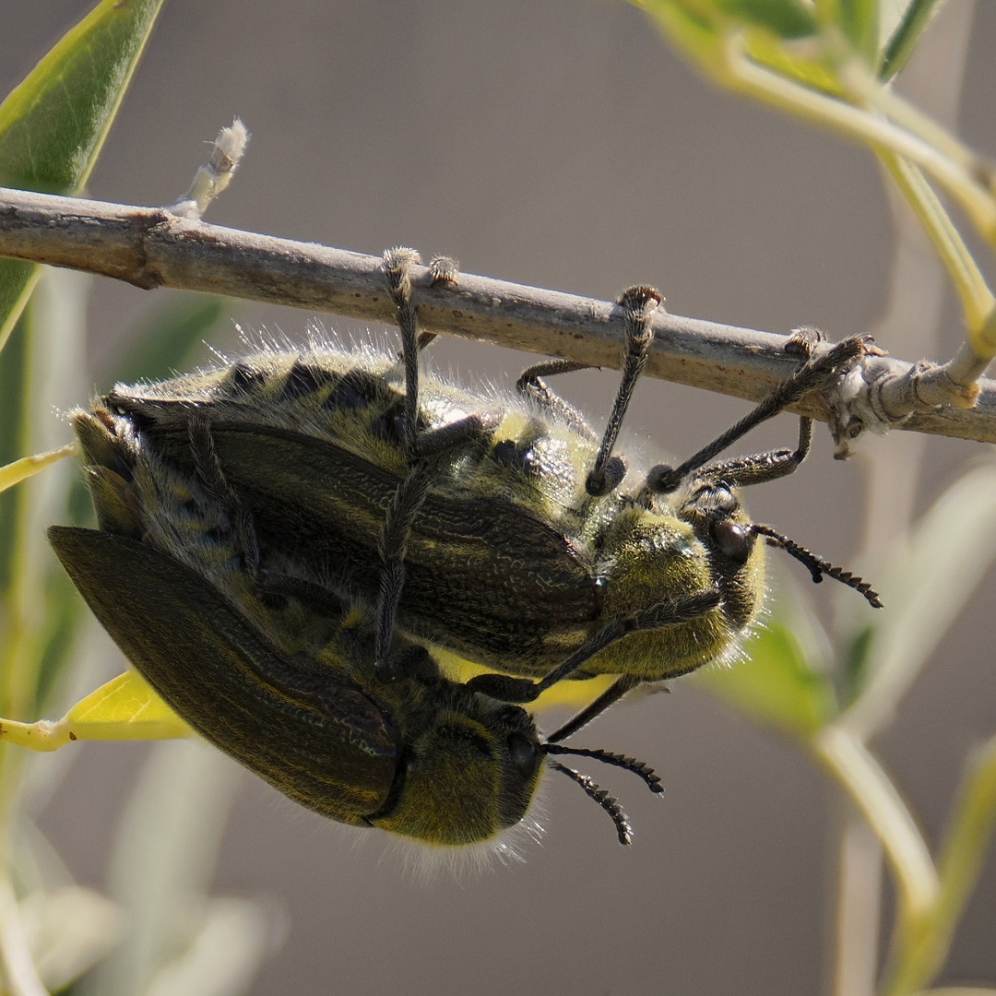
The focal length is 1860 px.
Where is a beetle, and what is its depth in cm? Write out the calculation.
Pixel: (486, 502)
Endpoints: (92, 407), (874, 598)
Span in the image = √((874 − 92)² + (598 − 407)²) = 805 px
Physical span ≈ 2.8 cm
Depth = focal length × physical span / span in the image = 1860 × 2.8 / 805 = 6.5 cm
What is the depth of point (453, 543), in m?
0.06
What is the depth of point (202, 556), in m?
0.07
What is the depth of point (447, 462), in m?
0.06
